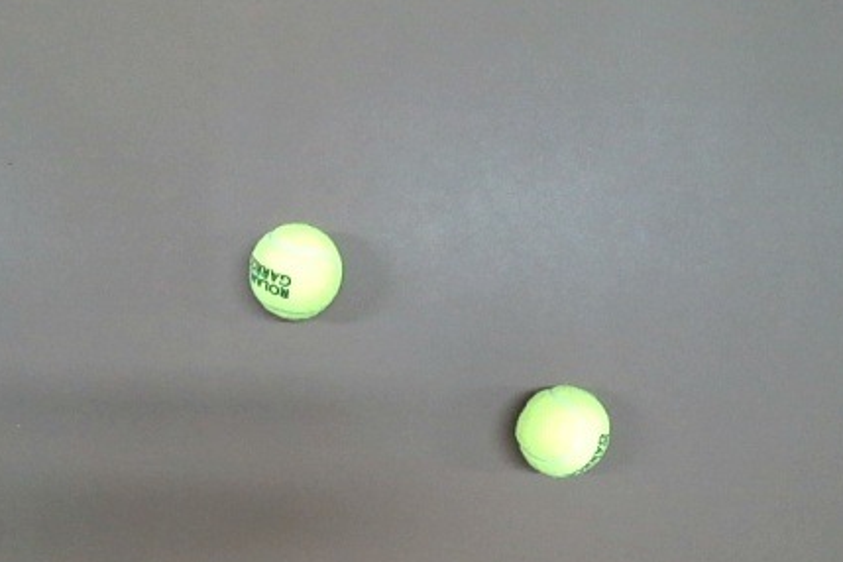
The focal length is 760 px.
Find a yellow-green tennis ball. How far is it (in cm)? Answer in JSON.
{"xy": [297, 268], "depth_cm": 52.9}
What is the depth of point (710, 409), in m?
0.599
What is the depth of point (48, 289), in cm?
59.5
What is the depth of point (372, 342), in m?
0.597
